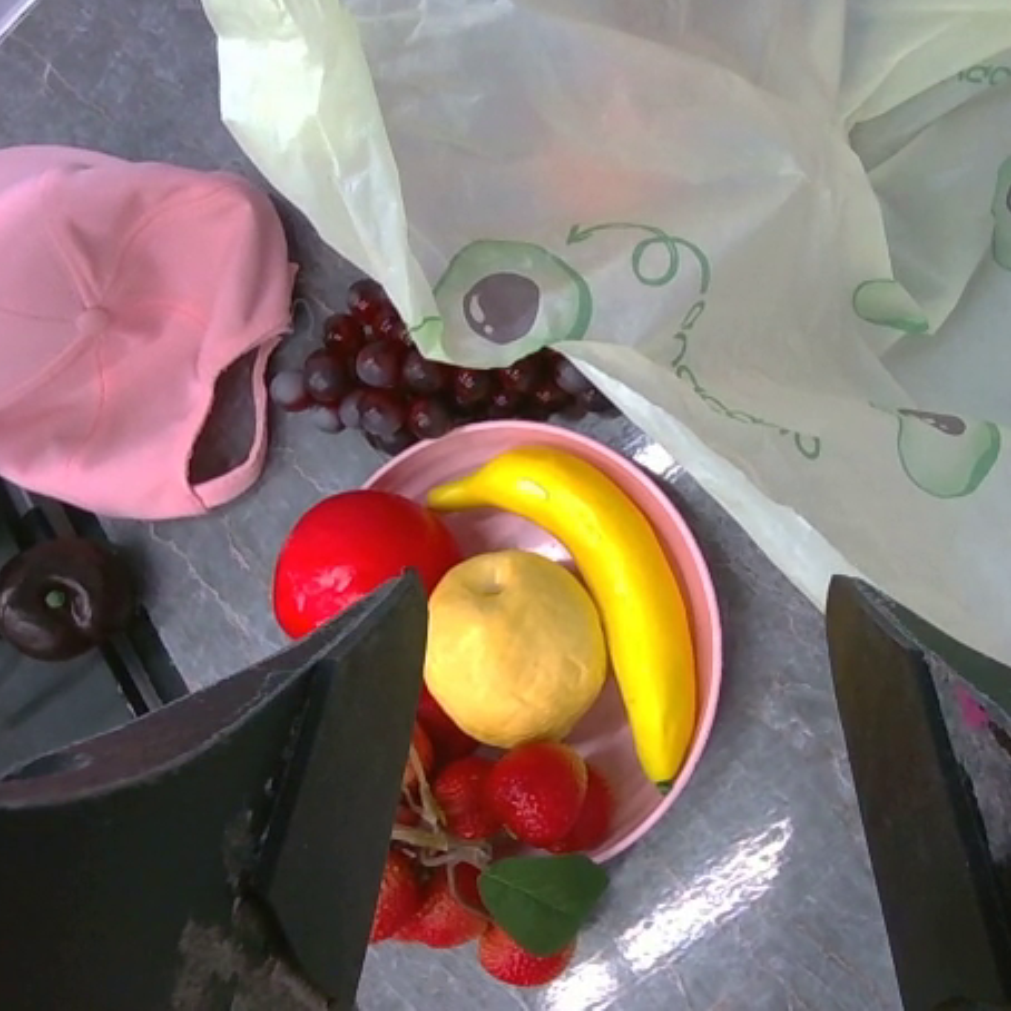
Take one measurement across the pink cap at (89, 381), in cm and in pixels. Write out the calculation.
Physical span ≈ 17.4 cm
Opposite edges: (70, 502), (125, 161)
Apparent span = √((125 - 70)² + (502 - 161)²) = 345 px
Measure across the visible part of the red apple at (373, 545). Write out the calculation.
Physical span ≈ 7.2 cm
Opposite edges: (274, 581), (442, 522)
Apparent span = √((442 - 274)² + (581 - 522)²) = 178 px
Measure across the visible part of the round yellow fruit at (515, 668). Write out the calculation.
Physical span ≈ 7.6 cm
Opposite edges: (515, 551), (515, 744)
Apparent span = 744 - 551 = 193 px
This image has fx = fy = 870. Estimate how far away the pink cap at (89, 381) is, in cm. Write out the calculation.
Distance from the camera = focal length · physical span / apparent span = 870 · 17.4 / 345 = 43.9 cm
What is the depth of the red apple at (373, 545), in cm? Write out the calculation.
Distance from the camera = focal length · physical span / apparent span = 870 · 7.2 / 178 = 35.2 cm
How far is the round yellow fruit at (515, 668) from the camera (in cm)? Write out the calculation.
Distance from the camera = focal length · physical span / apparent span = 870 · 7.6 / 193 = 34.3 cm
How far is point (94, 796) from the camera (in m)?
0.062
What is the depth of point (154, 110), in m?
0.508
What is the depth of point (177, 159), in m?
0.499
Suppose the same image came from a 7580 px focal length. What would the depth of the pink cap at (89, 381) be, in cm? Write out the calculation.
Distance from the camera = focal length · physical span / apparent span = 7580 · 17.4 / 345 = 382.3 cm
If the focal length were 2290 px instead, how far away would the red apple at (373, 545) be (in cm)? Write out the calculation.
Distance from the camera = focal length · physical span / apparent span = 2290 · 7.2 / 178 = 92.6 cm
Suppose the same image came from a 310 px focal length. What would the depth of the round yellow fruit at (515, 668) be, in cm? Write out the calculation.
Distance from the camera = focal length · physical span / apparent span = 310 · 7.6 / 193 = 12.2 cm
